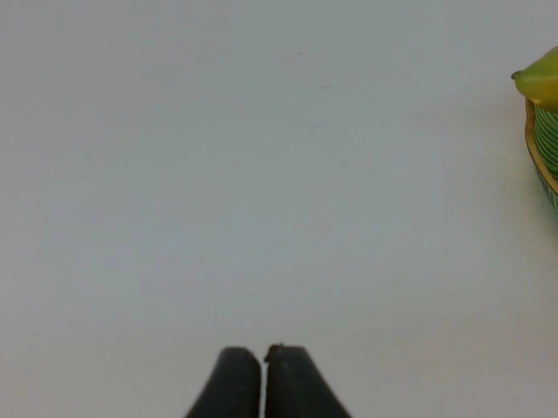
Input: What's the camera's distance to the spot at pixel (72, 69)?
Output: 18.6 inches.
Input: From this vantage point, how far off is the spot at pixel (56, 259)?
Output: 13.1 inches.
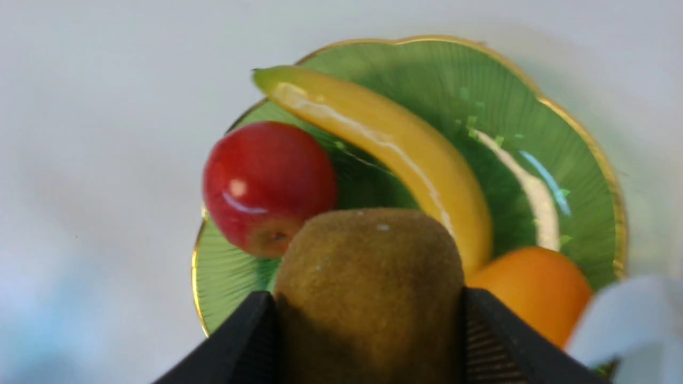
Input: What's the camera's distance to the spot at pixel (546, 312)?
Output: 8.1 inches.
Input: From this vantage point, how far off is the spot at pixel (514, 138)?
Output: 10.5 inches.
